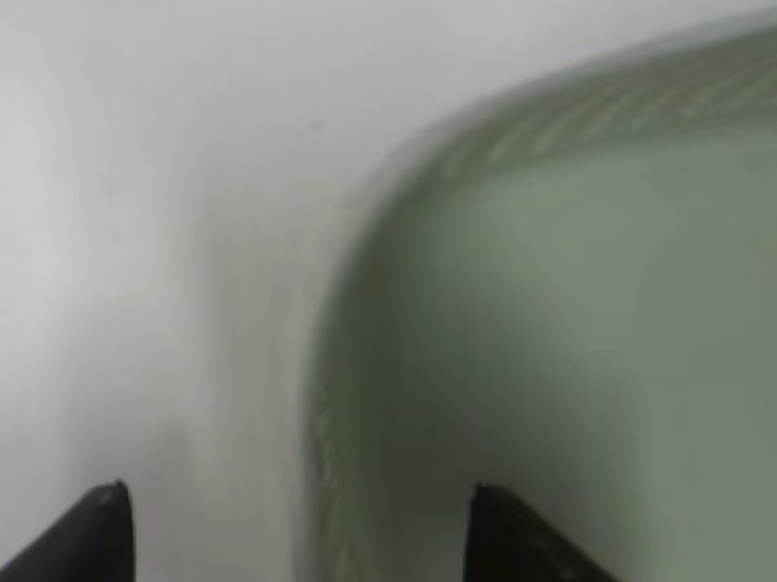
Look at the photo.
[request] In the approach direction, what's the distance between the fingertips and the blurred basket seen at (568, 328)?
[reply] 5 centimetres
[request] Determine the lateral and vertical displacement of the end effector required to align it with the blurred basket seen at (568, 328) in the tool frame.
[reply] right by 6 centimetres / up by 2 centimetres
